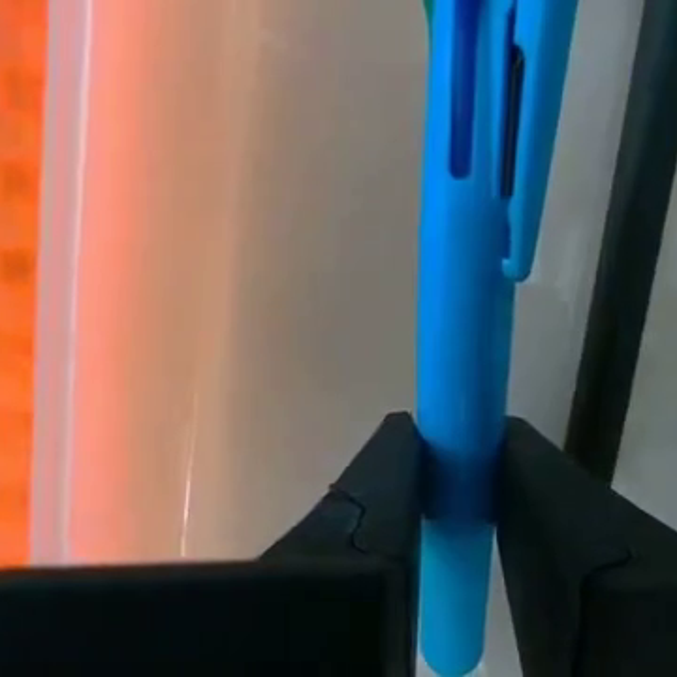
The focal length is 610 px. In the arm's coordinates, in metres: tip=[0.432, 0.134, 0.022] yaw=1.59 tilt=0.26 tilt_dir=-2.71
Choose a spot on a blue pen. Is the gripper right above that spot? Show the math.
Blue pen: at (499, 38)
Going straight down, the gripper lands at: (470, 450)
Offset right in the picture ≈ 0.003 m
Offset up in the picture ≈ 0.062 m
Picture right, in the arm's axes = (cos(yaw), sin(yaw)) = (cos(1.59), sin(1.59)) = (-0.019, 1.000)
Picture up, in the arm's axes = (-sin(yaw), cos(yaw)) = (-1.000, -0.019)
Move = offset right × picture right + offset up × picture up = 0.003 × (-0.019, 1.000) + 0.062 × (-1.000, -0.019) = (-0.062, 0.002) m
Target = tip + move = (0.432, 0.134) + (-0.062, 0.002) = (0.370, 0.136) m
Distance to move = √((-0.062)² + 0.002²) = 0.062 m
Lined up (within 0.02 m)? 0.062 ≥ 0.02, so no
